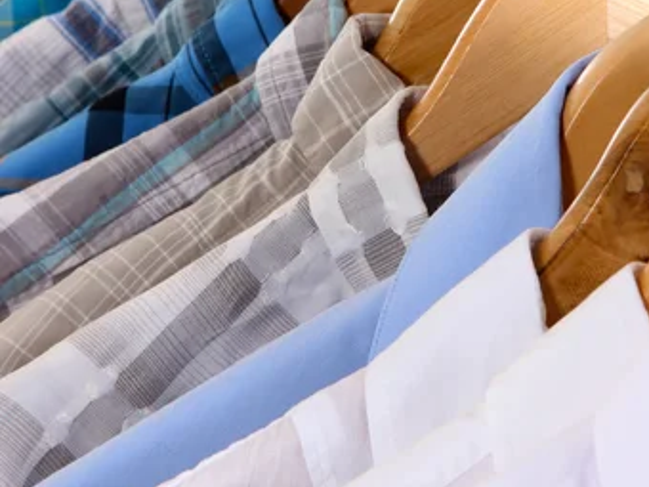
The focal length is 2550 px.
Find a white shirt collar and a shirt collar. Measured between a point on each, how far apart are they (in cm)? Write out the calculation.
White shirt collar: pixel (459, 344), depth ≈ 95.9 cm
Shirt collar: pixel (483, 212), depth ≈ 102.4 cm
Offset in the image plane ≈ 4.8 cm
Depth offset = 102.4 - 95.9 = 6.5 cm
Total distance = √(offset in the image plane² + depth offset²) = √(4.8² + 6.5²) = 8.1 cm
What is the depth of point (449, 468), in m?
0.889
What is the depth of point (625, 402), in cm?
83.8
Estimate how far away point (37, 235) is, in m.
1.219
